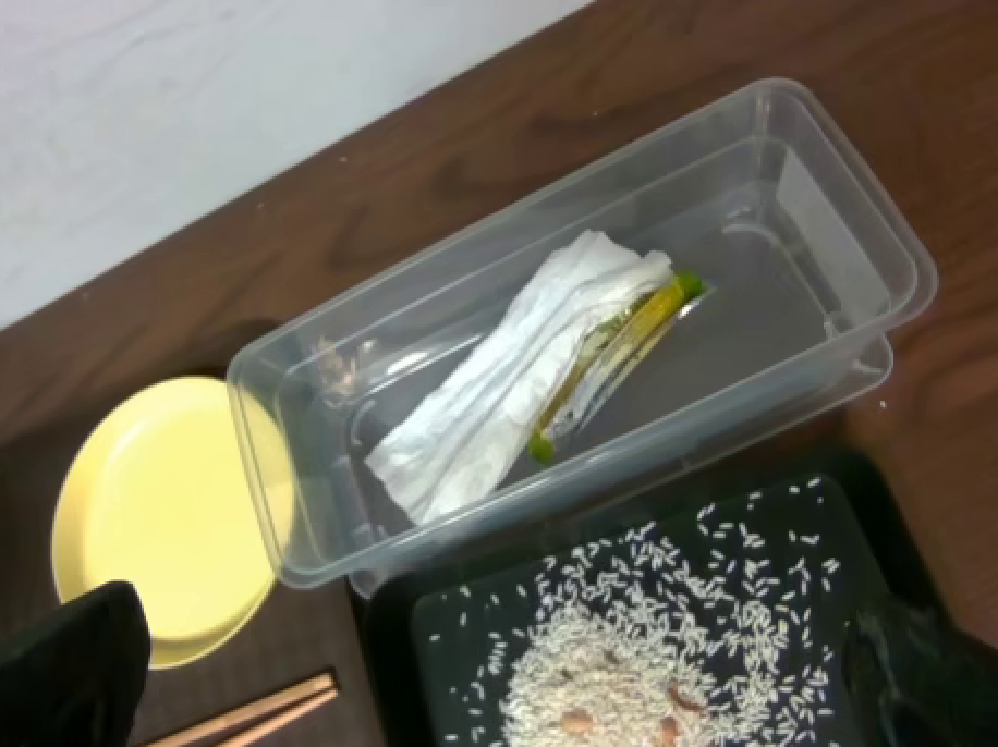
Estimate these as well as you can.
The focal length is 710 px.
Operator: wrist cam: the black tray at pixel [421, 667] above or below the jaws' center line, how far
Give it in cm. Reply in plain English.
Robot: Estimate: 23.8cm down.
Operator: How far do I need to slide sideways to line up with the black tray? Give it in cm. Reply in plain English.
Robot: I'd say 3.8cm to the left.
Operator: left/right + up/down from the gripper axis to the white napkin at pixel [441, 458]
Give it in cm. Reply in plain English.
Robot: Shift 2.8cm to the left and 13.5cm down.
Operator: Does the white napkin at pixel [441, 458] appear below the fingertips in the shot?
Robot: No.
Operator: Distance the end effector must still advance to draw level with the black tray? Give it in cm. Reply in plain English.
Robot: 22.6cm.
